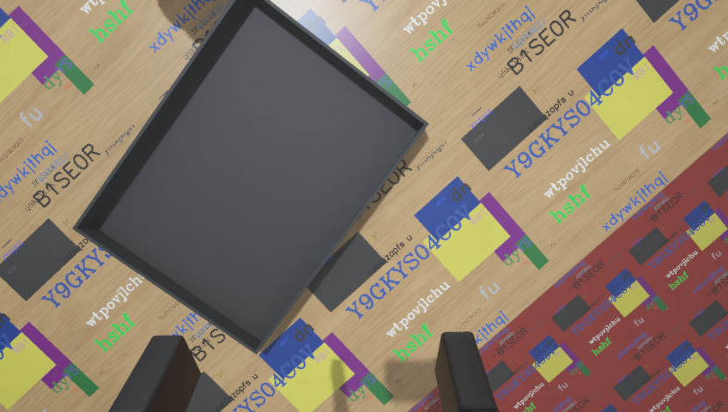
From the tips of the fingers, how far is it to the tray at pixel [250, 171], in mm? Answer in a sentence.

The gap from the gripper tips to the tray is around 205 millimetres.

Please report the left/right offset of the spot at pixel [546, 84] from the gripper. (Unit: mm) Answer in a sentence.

The left-right offset of the spot at pixel [546, 84] with respect to the end effector is 165 millimetres to the right.

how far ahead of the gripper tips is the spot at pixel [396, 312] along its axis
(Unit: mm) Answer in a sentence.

The axial distance from the jaws to the spot at pixel [396, 312] is 134 millimetres.

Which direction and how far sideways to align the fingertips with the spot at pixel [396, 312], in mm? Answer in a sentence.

Lining my fingers up with the spot at pixel [396, 312] takes a sideways move of 43 millimetres to the right.

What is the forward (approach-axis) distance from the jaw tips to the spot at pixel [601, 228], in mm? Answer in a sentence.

The fingertips would draw level with the spot at pixel [601, 228] after a forward move of 171 millimetres.

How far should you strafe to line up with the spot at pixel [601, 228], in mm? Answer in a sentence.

The left/right gap between the gripper fingers and the spot at pixel [601, 228] measures 218 millimetres to the right.

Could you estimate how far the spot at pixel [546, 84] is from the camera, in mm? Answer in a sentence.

Along the camera's viewing axis, the spot at pixel [546, 84] is 278 millimetres out.

